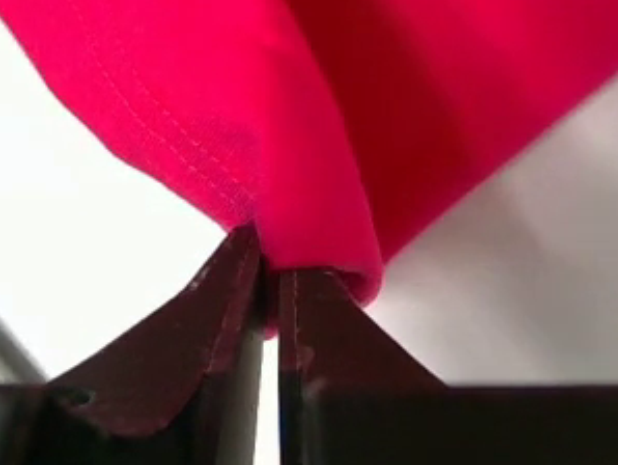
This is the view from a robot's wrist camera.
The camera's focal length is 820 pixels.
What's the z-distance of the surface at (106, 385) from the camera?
8.0 cm

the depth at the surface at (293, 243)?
12.9 cm

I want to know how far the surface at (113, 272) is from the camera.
31.1 cm

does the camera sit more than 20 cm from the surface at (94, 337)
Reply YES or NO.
YES

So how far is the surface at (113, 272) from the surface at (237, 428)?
21.7 cm

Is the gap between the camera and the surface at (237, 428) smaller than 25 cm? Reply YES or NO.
YES

